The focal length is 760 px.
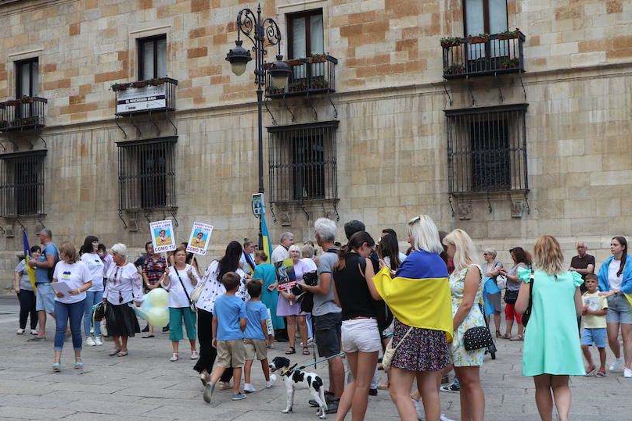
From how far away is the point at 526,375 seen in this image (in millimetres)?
6272

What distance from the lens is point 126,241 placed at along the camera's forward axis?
2473 cm

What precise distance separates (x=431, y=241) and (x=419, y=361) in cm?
94

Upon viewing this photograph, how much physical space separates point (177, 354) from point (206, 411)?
4448mm

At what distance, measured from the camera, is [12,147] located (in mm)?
27290

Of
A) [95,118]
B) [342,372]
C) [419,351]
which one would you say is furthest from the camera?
[95,118]

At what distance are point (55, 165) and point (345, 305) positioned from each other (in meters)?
21.9

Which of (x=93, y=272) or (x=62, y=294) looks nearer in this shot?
(x=62, y=294)

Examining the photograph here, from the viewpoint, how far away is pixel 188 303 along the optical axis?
11688 millimetres

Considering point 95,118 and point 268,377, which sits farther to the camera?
point 95,118

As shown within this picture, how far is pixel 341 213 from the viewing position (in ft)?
71.6

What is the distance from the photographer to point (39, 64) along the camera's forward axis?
27.1m

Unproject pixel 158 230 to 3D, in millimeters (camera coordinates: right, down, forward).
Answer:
(-2801, 348, 13358)

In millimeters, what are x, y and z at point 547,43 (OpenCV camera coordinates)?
(6030, -4373, 20183)

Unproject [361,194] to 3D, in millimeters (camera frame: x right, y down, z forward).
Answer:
(1294, -464, 21709)

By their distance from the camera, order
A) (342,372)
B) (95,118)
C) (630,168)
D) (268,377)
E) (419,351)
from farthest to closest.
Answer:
1. (95,118)
2. (630,168)
3. (268,377)
4. (342,372)
5. (419,351)

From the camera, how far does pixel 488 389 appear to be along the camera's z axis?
9.28 m

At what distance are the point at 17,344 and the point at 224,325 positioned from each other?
678 centimetres

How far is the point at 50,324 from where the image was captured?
1734 cm

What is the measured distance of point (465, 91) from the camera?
68.0 ft

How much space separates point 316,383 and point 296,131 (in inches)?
618

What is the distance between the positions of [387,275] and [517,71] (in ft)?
49.9
